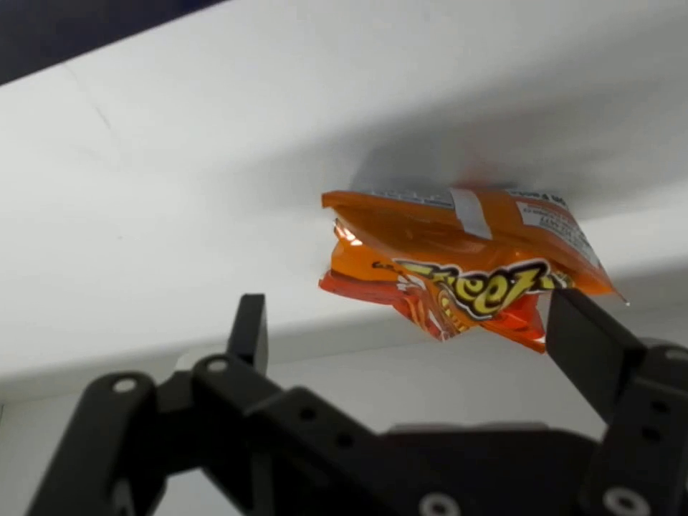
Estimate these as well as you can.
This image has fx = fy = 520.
Query: Estimate depth: point (299, 314).
Result: About 34.4 centimeters from the camera.
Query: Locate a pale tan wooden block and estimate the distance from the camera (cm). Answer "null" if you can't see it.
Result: null
Query: Find the crinkled orange snack packet and give the pixel. Answer "null" if you can't see it.
Result: (461, 243)
